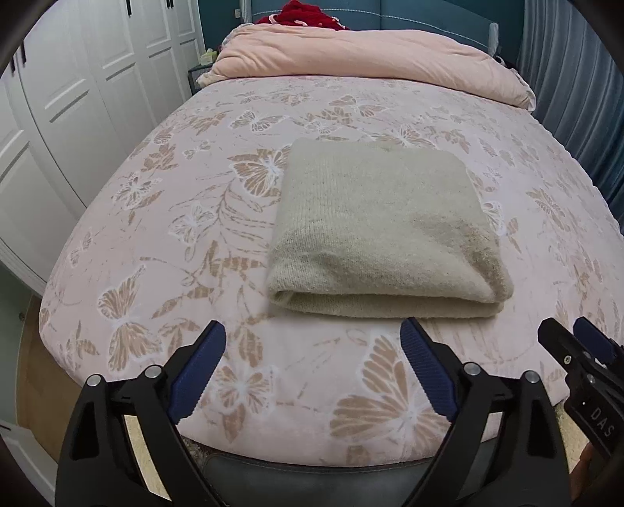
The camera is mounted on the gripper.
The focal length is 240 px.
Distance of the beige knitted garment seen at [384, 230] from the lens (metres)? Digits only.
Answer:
0.199
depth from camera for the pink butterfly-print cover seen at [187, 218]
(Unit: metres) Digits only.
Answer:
0.302
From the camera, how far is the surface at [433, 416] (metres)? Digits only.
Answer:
0.165
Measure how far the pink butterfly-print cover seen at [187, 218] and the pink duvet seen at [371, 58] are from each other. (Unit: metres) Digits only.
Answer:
0.885
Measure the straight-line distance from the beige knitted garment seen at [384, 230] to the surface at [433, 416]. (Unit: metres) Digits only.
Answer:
0.184
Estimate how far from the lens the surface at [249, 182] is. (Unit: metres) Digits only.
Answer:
0.342
